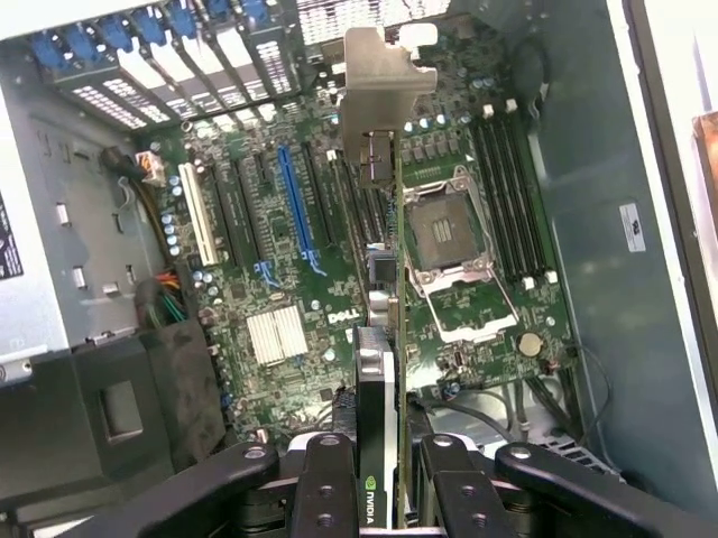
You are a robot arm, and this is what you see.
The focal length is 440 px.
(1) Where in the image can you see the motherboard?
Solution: (257, 291)
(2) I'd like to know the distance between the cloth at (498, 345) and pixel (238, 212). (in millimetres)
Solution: I can't spot any cloth.
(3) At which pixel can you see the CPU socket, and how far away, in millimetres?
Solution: (444, 230), 379 mm
